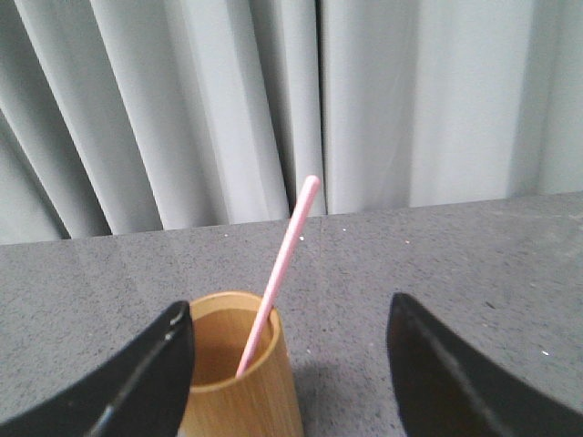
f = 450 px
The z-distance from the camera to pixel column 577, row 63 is 52.9 cm.
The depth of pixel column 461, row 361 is 8.0 cm.
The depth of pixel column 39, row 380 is 44.4 cm.
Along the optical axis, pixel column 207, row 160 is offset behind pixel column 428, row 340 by 54.7 cm.
